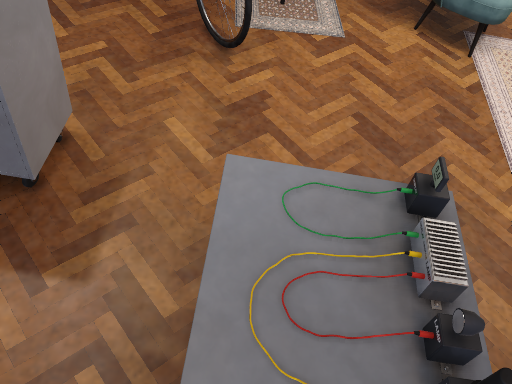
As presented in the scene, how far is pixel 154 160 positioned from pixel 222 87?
70.4 cm

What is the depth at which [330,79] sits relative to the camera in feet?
9.68

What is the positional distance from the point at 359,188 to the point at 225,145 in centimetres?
133.5

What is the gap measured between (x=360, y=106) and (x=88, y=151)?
1584 millimetres

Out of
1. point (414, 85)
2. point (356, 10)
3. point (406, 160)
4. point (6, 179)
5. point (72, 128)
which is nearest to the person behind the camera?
point (6, 179)

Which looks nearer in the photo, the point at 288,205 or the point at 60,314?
the point at 288,205

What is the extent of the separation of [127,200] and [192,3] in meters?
1.81

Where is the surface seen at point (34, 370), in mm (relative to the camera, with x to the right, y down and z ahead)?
(-782, 630, 1640)

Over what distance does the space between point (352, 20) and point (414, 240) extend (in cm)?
274.4

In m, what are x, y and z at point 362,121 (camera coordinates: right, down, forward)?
(0.626, -0.414, 2.730)

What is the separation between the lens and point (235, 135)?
2518mm

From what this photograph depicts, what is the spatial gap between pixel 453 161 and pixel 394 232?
168.3 centimetres

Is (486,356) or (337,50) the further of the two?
(337,50)

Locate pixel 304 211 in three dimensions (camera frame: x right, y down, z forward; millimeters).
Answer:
(120, 48, 1148)

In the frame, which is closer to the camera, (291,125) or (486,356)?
(486,356)

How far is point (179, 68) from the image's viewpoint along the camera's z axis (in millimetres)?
2821

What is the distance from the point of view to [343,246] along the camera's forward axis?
1096mm

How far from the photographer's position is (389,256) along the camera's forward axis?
1095 mm

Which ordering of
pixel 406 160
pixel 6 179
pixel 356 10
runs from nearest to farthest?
1. pixel 6 179
2. pixel 406 160
3. pixel 356 10

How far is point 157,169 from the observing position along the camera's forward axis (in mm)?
2295

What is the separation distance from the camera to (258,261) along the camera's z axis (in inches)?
40.96

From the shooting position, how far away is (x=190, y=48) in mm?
2964

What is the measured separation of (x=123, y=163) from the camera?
229.1 cm
